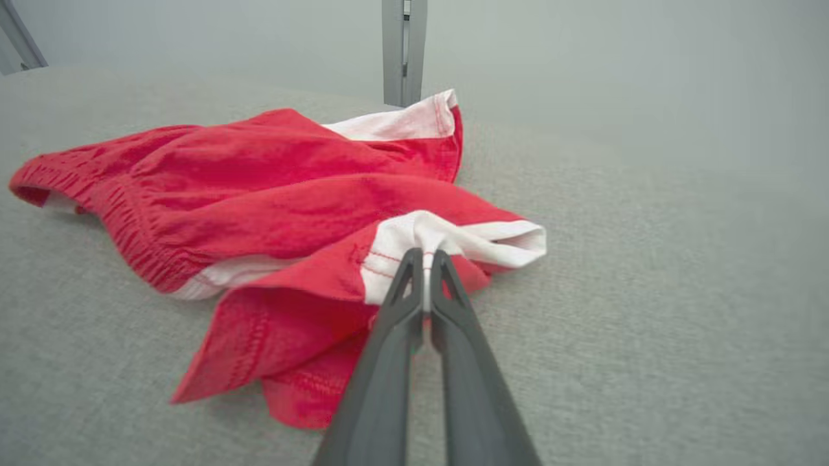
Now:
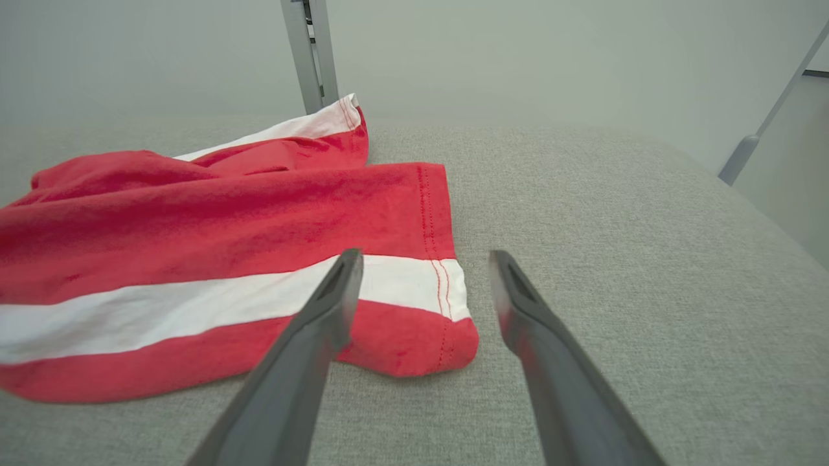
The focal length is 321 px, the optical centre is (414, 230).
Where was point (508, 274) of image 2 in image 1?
on the gripper
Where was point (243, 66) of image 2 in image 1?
[327, 34]
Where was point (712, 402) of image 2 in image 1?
out of view
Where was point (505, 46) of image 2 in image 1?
[627, 53]
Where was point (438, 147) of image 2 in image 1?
[548, 176]
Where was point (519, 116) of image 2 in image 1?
[623, 136]
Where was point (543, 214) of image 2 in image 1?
[695, 310]
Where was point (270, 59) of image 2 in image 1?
[357, 30]
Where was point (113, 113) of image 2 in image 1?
[193, 63]
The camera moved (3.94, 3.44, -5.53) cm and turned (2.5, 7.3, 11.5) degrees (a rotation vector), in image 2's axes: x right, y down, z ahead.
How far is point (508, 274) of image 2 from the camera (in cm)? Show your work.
In image 1: it moves with the camera, so can't triangulate
Depth by eye ≈ 9.2 cm
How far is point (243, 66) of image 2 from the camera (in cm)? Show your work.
In image 1: (327, 34)
Lens distortion: small
With the camera's turn undone = (327, 34) rotated by (-2.5, -7.3, -11.5) degrees = (247, 69)
Parallax in x = 247 − 243 = 4 px, too small to triangulate
Depth by eye ≈ 63.7 cm
